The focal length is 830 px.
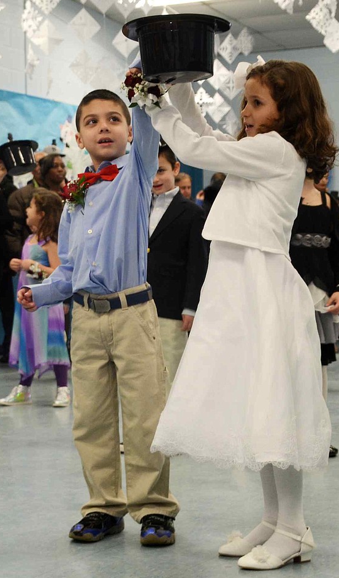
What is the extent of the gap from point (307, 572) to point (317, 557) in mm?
130

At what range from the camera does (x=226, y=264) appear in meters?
2.16

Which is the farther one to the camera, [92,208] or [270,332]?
[92,208]

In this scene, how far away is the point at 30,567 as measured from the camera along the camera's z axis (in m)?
2.17

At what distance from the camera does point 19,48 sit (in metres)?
8.06

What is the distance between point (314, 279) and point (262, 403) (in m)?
1.64

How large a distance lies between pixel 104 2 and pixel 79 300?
181 inches

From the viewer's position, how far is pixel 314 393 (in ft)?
6.94

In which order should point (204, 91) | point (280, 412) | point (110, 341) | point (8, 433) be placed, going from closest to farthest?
point (280, 412) → point (110, 341) → point (8, 433) → point (204, 91)

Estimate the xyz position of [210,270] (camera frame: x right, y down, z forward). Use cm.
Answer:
(11, -5, 218)

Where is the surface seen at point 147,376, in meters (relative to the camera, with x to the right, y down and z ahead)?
(-0.06, 0.25, 2.37)

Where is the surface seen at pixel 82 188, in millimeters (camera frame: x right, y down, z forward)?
(-259, -299, 2481)

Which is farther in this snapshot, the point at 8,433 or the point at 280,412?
the point at 8,433

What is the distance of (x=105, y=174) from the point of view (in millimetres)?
2461

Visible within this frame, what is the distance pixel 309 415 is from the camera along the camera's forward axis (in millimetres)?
2083

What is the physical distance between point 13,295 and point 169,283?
3.89m

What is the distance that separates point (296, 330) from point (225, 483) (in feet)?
3.80

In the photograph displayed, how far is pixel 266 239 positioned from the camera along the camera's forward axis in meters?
2.13

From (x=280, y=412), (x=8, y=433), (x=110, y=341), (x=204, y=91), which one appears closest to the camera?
(x=280, y=412)

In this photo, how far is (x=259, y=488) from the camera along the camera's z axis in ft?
9.87

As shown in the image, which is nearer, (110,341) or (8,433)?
(110,341)

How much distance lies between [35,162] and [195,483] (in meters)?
3.21

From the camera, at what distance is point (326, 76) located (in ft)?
36.6
